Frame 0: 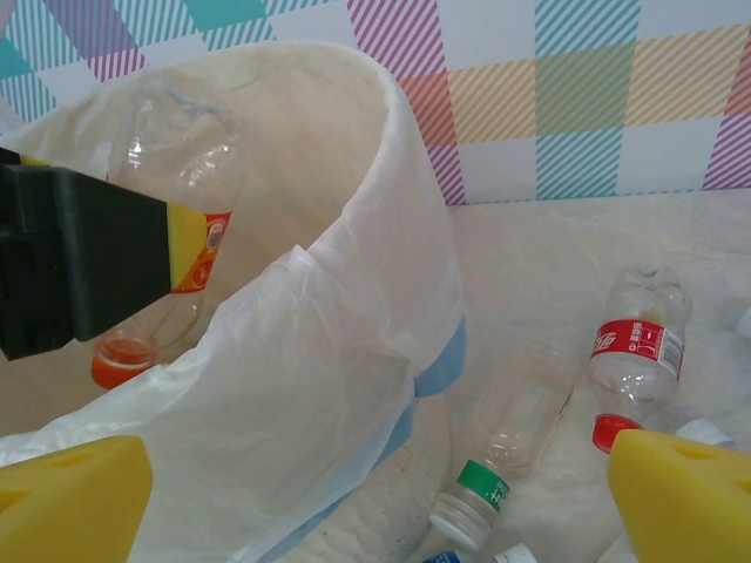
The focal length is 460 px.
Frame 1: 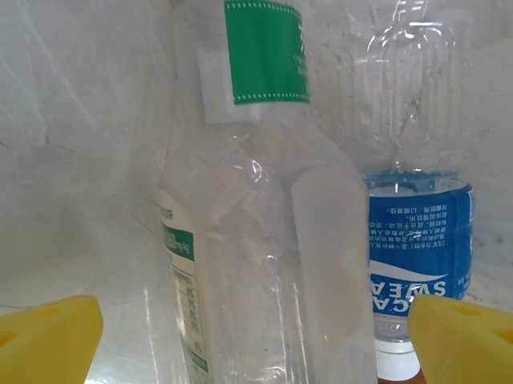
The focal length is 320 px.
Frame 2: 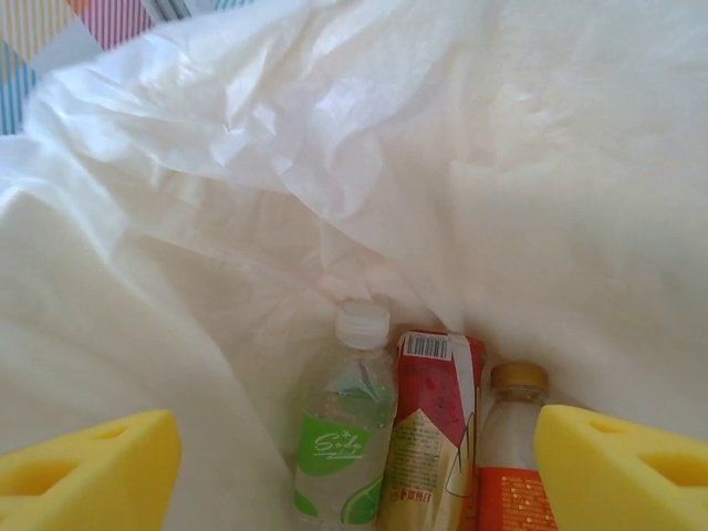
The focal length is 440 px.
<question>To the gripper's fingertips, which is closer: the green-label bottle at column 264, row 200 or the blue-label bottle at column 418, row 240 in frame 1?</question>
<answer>The green-label bottle.</answer>
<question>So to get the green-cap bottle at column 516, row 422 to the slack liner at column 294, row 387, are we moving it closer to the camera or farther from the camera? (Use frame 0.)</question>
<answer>Closer.</answer>
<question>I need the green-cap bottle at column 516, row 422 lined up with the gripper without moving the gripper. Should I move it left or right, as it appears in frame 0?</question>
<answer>Left.</answer>
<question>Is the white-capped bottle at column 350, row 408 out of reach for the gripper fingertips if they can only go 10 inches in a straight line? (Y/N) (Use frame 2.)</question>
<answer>N.</answer>
